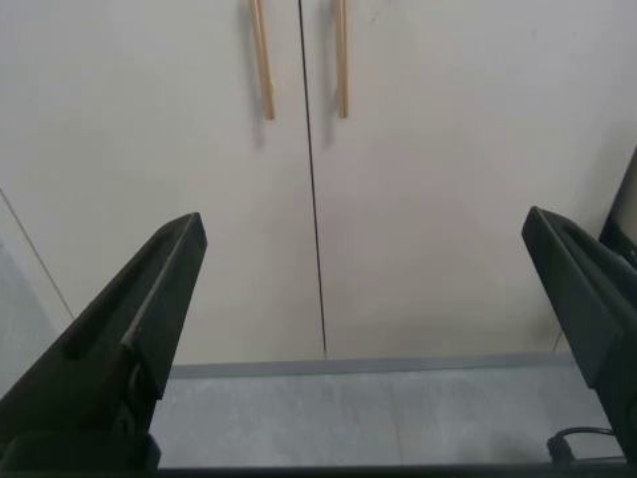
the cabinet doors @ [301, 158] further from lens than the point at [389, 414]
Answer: No
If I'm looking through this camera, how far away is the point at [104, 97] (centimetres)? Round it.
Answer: 48
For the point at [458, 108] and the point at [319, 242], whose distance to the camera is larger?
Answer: point at [319, 242]
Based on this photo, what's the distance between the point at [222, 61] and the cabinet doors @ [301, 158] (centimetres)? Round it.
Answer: 14
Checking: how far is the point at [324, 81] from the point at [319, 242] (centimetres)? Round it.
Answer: 22
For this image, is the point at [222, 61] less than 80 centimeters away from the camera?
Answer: Yes
